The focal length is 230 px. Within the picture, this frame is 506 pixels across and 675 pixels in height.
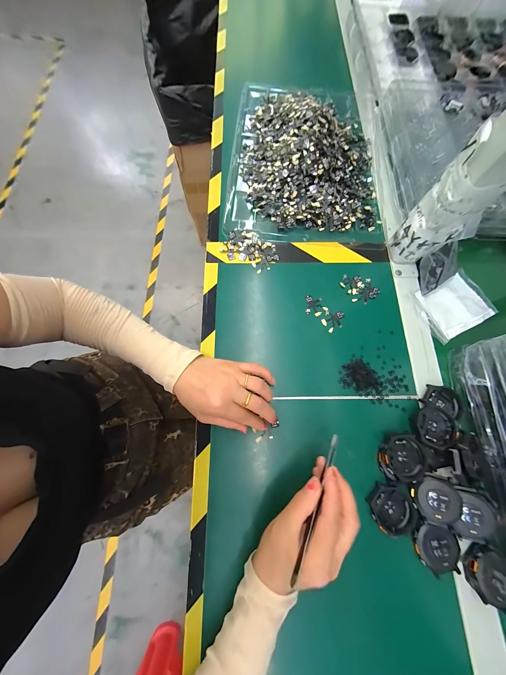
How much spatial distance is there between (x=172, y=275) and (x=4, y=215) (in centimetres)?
99.9

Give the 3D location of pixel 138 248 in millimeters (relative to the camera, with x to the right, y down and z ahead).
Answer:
(-626, -486, 1243)

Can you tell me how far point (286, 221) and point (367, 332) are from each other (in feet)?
0.728

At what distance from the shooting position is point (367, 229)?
38.9 centimetres

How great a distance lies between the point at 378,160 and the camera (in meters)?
0.432

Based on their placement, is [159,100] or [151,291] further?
[151,291]

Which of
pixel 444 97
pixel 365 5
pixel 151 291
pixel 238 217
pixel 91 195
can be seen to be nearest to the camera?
pixel 238 217

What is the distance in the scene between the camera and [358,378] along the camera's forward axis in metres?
0.314

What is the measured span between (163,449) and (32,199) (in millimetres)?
1734

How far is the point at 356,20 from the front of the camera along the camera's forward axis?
20.82 inches

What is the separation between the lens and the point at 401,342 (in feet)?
1.094

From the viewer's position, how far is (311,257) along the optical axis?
1.228 feet

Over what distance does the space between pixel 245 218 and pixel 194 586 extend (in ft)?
1.619

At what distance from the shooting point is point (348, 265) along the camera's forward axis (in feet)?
1.216

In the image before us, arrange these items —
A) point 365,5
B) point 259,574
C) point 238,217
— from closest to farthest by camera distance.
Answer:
point 259,574
point 238,217
point 365,5

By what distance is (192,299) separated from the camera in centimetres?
118.3

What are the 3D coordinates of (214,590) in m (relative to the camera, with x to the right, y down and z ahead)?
(-0.042, 0.275, 0.247)

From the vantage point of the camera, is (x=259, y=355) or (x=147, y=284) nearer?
(x=259, y=355)

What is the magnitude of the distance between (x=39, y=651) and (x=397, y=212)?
160.4 cm

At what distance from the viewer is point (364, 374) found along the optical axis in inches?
12.30

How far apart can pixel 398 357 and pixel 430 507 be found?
18.1 cm

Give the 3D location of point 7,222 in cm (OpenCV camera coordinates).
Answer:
(-137.3, -64.4, 127.5)
